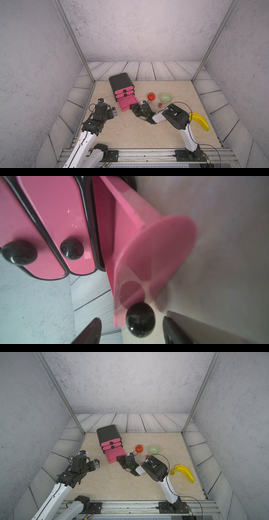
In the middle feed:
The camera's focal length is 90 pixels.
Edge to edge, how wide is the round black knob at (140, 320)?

27 millimetres

